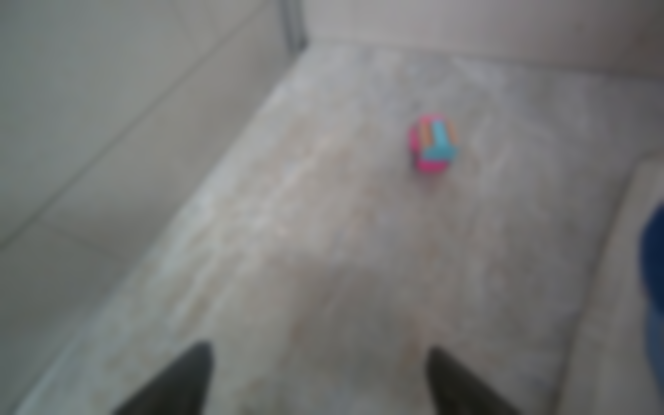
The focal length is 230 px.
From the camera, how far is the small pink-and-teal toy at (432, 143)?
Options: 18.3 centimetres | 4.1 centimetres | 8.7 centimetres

18.3 centimetres

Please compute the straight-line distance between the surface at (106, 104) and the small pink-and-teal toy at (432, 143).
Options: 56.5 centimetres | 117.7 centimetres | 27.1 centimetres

27.1 centimetres

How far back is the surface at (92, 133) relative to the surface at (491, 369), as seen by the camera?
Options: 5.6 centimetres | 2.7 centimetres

5.6 centimetres

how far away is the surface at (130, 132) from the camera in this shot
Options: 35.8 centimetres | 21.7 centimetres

21.7 centimetres

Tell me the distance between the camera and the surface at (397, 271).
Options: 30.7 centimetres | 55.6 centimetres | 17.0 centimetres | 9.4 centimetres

17.0 centimetres

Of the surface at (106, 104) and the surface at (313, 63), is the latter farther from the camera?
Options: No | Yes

Yes

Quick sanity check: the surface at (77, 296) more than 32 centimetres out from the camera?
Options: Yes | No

No

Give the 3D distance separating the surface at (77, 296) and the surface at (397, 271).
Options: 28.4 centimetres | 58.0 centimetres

28.4 centimetres

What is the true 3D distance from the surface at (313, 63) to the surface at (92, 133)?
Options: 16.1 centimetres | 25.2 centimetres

25.2 centimetres

